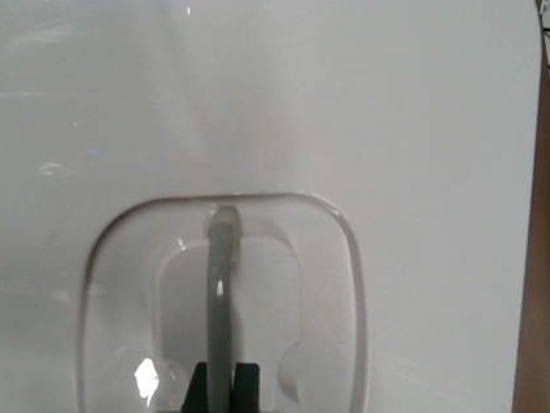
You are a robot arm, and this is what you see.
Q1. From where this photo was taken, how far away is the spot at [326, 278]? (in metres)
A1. about 0.169 metres

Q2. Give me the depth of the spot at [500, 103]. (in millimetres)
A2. about 169 millimetres

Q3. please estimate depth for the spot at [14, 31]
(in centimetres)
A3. about 13.9 centimetres

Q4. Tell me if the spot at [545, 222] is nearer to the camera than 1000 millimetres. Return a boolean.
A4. true

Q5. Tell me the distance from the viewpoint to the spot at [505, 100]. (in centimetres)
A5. about 16.9 centimetres

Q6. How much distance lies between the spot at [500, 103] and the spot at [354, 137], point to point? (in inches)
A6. about 2.0 inches

